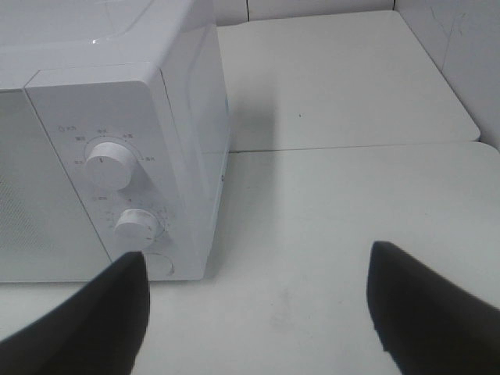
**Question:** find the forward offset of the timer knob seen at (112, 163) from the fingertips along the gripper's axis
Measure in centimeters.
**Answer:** 17.6 centimeters

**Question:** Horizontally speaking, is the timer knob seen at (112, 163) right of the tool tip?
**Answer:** No

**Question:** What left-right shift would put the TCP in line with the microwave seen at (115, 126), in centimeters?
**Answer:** Left by 9.4 centimeters

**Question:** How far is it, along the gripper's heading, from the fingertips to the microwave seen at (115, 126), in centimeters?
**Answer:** 17.8 centimeters

